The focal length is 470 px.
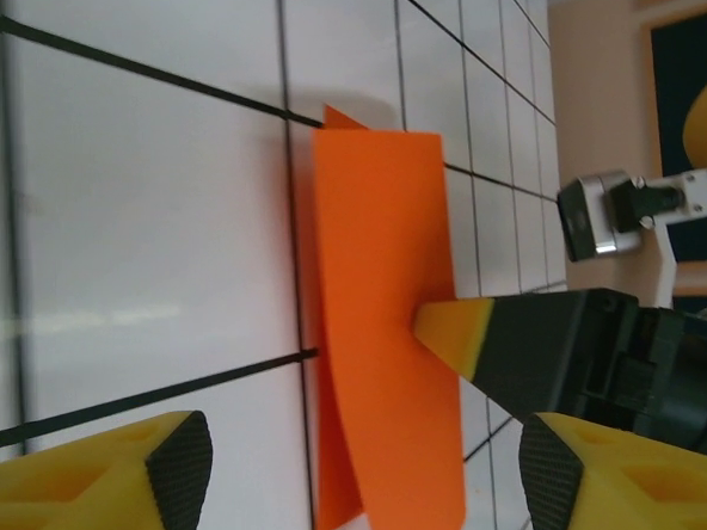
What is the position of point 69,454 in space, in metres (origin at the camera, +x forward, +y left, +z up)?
(0.074, 0.044, -0.030)

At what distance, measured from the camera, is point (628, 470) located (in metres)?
0.07

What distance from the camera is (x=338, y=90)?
226mm

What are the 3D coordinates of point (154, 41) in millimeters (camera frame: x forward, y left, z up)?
(149, 63, 71)

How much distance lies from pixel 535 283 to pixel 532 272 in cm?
1.6

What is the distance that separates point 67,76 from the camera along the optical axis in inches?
5.00

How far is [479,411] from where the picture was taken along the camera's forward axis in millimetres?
343

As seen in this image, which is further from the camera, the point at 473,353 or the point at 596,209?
the point at 596,209

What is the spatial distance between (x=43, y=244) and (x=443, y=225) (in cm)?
16.7

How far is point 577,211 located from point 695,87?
1.641 feet

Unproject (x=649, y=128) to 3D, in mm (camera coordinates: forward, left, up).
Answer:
(597, -381, 176)

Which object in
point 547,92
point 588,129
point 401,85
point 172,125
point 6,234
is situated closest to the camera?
point 6,234

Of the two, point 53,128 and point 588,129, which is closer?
point 53,128

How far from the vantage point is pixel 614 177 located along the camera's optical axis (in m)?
0.22

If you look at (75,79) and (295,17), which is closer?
(75,79)

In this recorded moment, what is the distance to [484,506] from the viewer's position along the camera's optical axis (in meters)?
0.34

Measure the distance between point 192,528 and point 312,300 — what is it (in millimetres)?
119

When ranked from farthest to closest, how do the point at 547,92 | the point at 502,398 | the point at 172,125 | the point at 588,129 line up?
the point at 588,129 → the point at 547,92 → the point at 502,398 → the point at 172,125

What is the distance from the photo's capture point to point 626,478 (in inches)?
2.66

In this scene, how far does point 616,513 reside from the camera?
61 millimetres

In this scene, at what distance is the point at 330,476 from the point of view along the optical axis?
205 mm

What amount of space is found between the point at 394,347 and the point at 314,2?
0.16m

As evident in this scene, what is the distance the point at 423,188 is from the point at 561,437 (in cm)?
15.8
